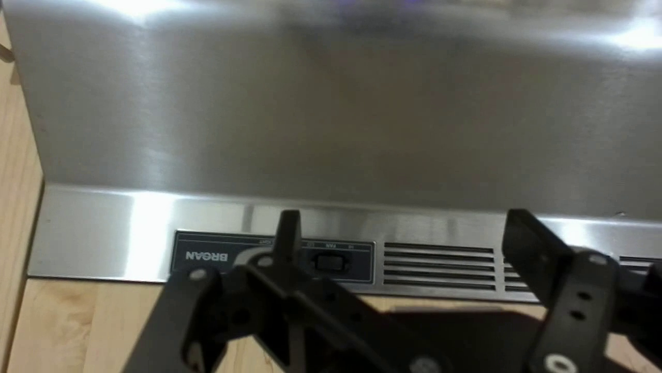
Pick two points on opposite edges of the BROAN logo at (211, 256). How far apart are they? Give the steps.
Physical span ≈ 3.0 cm
Edge pixels: (185, 255), (227, 257)
Span in pixels = sqrt((227 - 185)^2 + (257 - 255)^2) = 42 px
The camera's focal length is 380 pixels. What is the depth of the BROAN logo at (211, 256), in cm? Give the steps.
Distance from the camera = focal length * physical span / span in pixels = 380 * 3.0 / 42 = 27.1 cm
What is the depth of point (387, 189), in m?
0.263
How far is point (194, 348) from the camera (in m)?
0.081
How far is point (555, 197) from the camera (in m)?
0.266
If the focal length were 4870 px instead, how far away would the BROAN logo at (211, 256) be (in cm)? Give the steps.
Distance from the camera = focal length * physical span / span in pixels = 4870 * 3.0 / 42 = 347.9 cm
